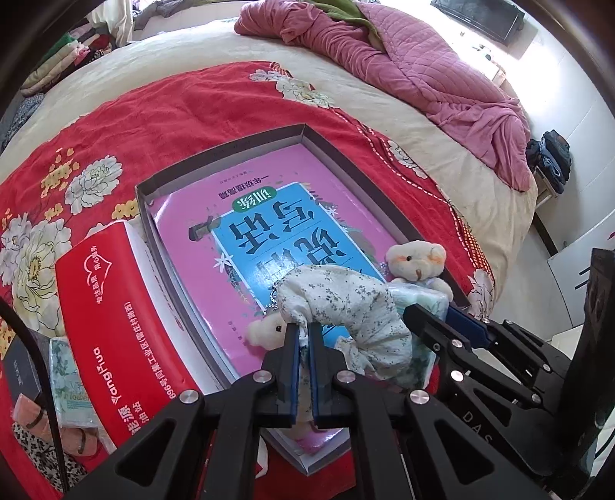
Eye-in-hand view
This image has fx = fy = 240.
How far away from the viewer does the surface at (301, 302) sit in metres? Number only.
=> 0.117
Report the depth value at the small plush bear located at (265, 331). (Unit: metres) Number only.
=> 0.160
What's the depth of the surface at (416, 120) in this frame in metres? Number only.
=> 0.424
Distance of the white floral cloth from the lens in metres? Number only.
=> 0.126
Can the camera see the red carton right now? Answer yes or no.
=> yes
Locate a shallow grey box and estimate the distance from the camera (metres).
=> (231, 150), 0.238 metres
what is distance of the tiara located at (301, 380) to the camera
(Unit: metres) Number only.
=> not visible
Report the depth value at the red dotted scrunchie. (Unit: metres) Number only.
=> not visible
